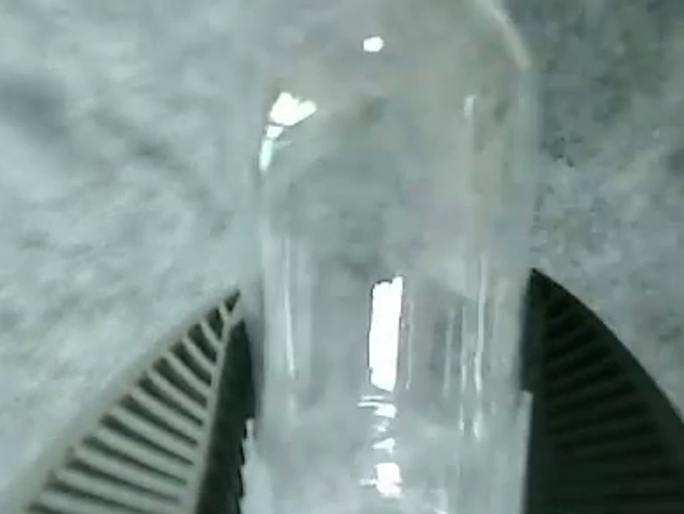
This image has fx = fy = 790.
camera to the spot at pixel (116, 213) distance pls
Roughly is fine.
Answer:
about 0.16 m
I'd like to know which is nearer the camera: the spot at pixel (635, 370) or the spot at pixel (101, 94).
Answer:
the spot at pixel (635, 370)
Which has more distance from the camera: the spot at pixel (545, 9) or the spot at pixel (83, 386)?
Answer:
the spot at pixel (83, 386)
